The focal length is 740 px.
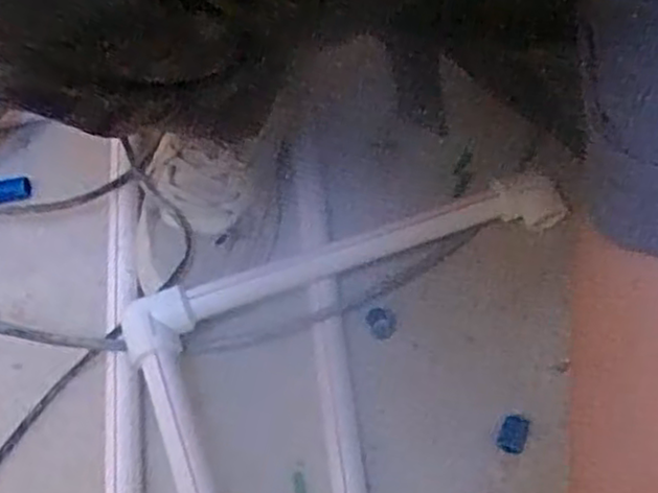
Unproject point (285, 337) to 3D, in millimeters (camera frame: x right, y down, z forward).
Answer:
(-33, 73, 589)

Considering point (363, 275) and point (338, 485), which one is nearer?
point (338, 485)

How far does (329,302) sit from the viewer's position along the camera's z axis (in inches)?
23.52

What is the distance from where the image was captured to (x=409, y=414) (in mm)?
556

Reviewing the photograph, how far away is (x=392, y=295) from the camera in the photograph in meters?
0.60

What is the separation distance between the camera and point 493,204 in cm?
60.6

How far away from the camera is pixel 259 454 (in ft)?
1.82

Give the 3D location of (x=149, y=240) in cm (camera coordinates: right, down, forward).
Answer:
(-14.7, -0.4, 63.6)

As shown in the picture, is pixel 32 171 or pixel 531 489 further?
pixel 32 171

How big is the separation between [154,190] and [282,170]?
109mm

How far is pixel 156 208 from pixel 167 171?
0.106ft

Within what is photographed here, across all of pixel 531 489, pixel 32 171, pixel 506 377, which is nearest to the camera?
pixel 531 489

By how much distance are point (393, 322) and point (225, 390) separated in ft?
0.46

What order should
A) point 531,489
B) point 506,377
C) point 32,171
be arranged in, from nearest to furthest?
point 531,489 → point 506,377 → point 32,171

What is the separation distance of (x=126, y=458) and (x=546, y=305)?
0.34m

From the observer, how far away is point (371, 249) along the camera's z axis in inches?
23.99

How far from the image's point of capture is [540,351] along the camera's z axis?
565mm

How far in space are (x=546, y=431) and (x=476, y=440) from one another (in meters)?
0.05

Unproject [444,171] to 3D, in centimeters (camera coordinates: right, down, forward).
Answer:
(10.6, -6.8, 67.1)

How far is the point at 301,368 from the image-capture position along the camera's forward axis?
1.902ft

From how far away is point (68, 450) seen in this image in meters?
0.59

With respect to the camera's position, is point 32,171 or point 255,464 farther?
point 32,171

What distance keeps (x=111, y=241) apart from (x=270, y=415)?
8.41 inches
